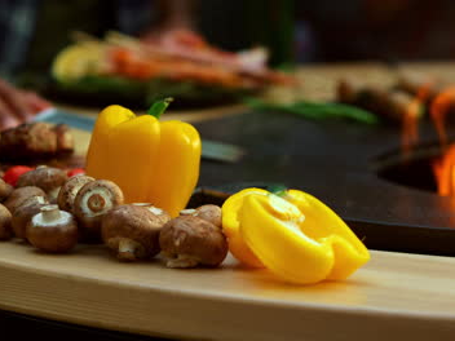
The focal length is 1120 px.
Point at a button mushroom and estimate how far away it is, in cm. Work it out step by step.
Location: (133, 230)
Edges: (102, 239), (169, 218)
Span in the image = sqrt((169 - 102)^2 + (239 - 218)^2) = 70 px
Real span: about 4.8 cm
Depth = focal length * real span / span in the image = 1120 * 4.8 / 70 = 76.8 cm
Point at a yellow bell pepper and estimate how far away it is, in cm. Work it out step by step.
Location: (297, 237)
Edges: (225, 206), (361, 265)
Span in the image = sqrt((361 - 225)^2 + (265 - 206)^2) = 148 px
Real span: about 9.9 cm
Depth = focal length * real span / span in the image = 1120 * 9.9 / 148 = 74.9 cm
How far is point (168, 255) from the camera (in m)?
0.764
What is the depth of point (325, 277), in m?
0.743
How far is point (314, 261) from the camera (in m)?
0.737
